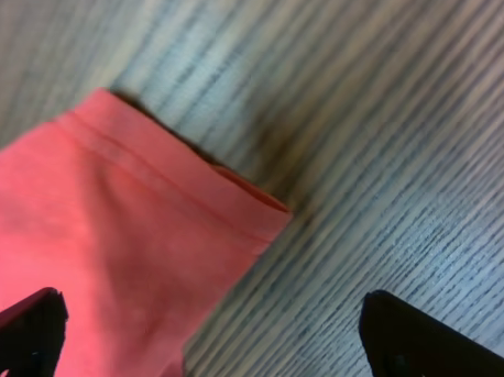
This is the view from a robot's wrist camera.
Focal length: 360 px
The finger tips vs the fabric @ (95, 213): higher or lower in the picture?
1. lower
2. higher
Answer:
1. lower
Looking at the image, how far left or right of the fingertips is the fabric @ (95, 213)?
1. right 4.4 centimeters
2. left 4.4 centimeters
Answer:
2. left 4.4 centimeters
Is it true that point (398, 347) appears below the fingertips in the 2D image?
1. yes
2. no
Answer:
1. yes
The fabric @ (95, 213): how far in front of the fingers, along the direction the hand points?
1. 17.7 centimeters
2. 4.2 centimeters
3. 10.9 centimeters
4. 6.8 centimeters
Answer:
2. 4.2 centimeters
